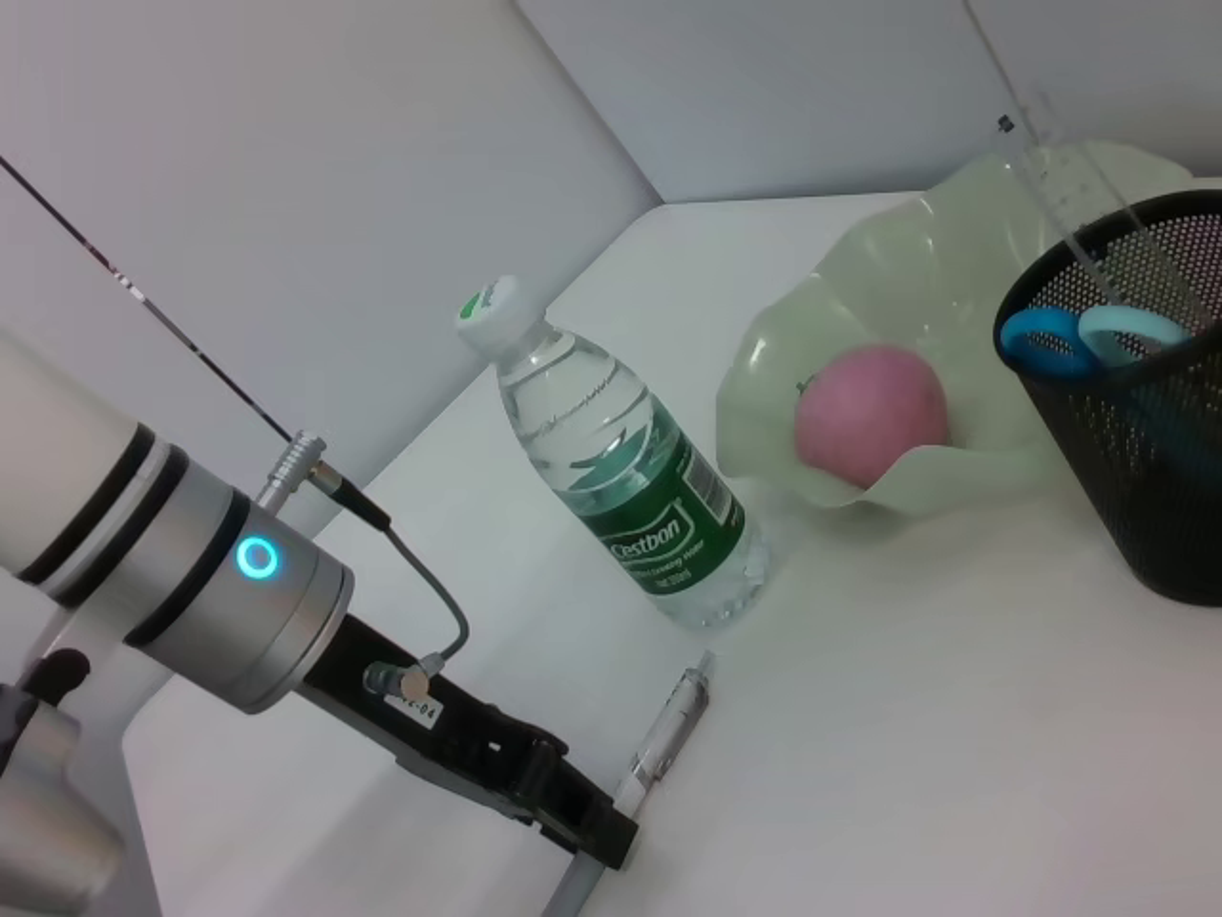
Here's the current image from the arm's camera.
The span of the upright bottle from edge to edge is 6.0 centimeters.
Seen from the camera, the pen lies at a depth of 47.1 centimeters.
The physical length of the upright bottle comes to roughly 18.0 centimeters.
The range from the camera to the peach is 47.6 centimeters.
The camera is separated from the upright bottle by 47.2 centimeters.
